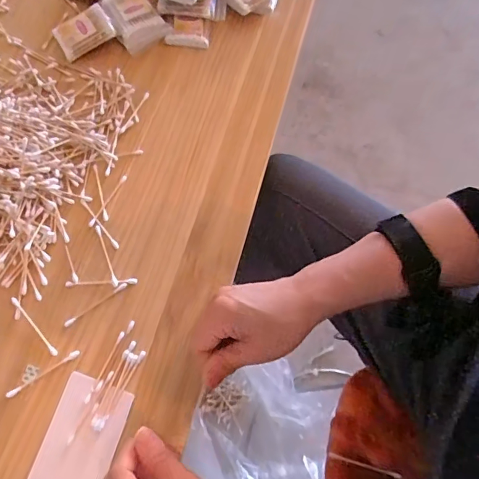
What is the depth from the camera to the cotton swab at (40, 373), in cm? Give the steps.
Edges: (4, 397), (80, 350)
Actual size across the view ≈ 8.7 cm
Size in the image = √((80 − 4)² + (397 − 350)²) = 89 px
Focal length ≈ 430 px
Distance = focal length × actual size / size in the image = 430 × 8.7 / 89 = 42.0 cm
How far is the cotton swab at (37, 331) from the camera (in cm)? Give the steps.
Edges: (10, 298), (55, 356)
Actual size across the view ≈ 7.6 cm
Size in the image = √((55 − 10)² + (356 − 298)²) = 73 px
Distance = focal length × actual size / size in the image = 430 × 7.6 / 73 = 44.8 cm
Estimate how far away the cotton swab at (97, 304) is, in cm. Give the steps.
Edges: (63, 325), (133, 278)
Actual size across the view ≈ 8.9 cm
Size in the image = √((133 − 63)² + (325 − 278)²) = 84 px
Distance = focal length × actual size / size in the image = 430 × 8.9 / 84 = 45.6 cm
